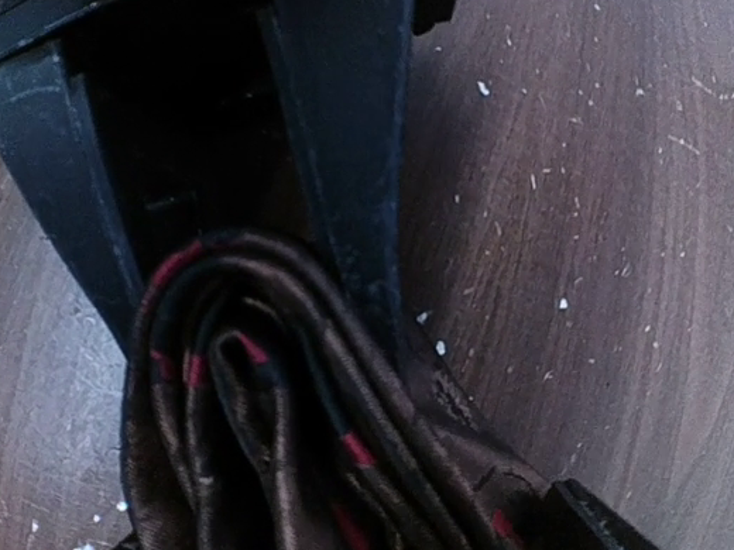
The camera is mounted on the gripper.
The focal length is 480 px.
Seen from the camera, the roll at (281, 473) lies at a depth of 5.7 cm.
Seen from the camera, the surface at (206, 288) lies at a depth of 6.2 cm.
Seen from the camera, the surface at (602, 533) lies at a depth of 6.5 cm.
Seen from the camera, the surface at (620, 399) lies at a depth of 13.7 cm.
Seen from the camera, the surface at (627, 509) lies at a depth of 13.3 cm.
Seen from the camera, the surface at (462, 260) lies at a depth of 13.4 cm.
